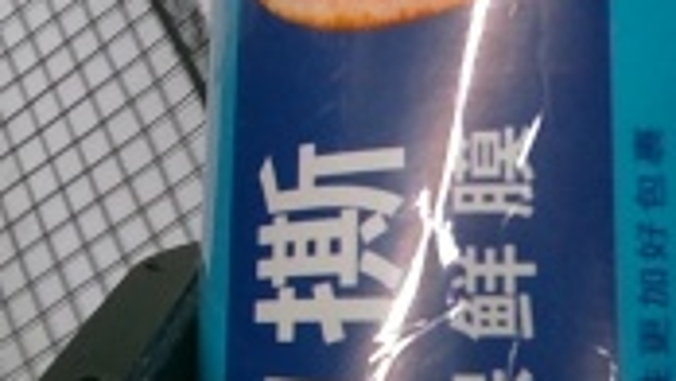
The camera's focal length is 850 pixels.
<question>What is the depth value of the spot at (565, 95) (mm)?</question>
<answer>63</answer>
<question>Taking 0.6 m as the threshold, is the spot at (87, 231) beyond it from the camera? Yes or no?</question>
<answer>no</answer>
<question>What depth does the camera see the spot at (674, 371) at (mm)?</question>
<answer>60</answer>
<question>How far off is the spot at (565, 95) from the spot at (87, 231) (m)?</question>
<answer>0.272</answer>
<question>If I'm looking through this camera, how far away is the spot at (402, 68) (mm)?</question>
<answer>67</answer>
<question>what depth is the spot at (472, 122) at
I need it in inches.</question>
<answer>2.5</answer>
